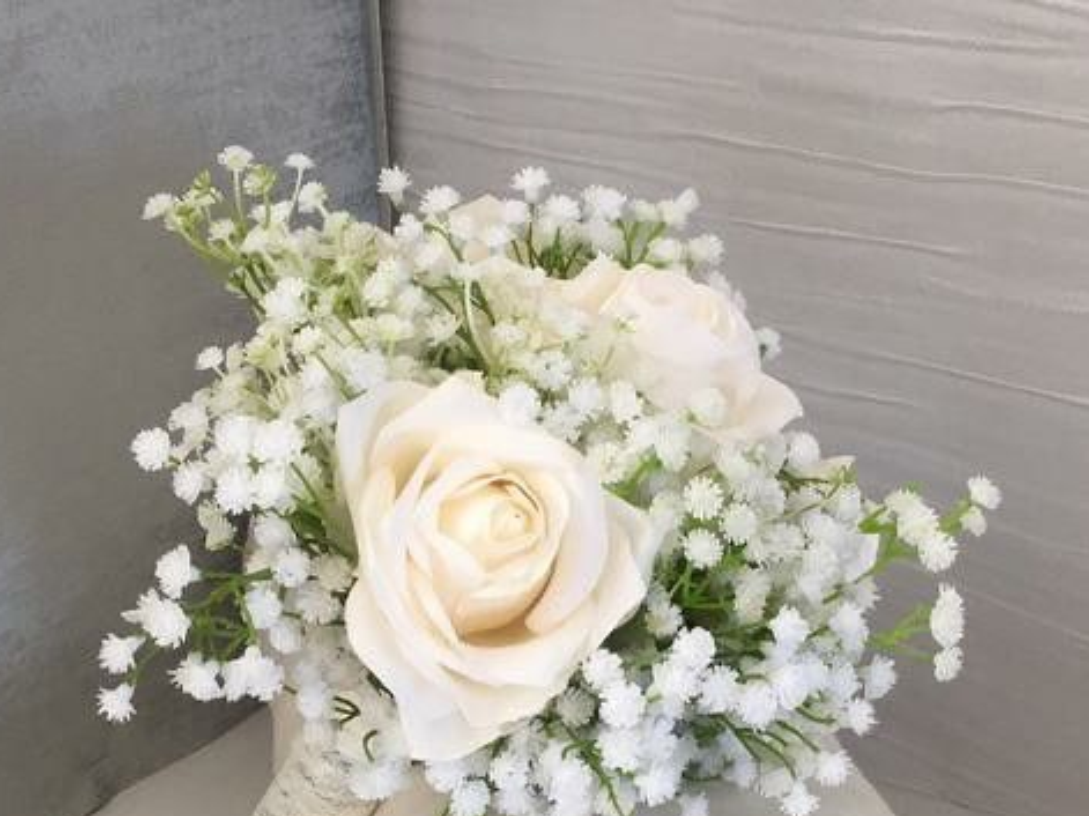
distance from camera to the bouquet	55.9 cm
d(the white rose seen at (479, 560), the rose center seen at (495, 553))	0.4 cm
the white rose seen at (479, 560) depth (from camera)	55.6 cm
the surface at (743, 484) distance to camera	58.3 cm
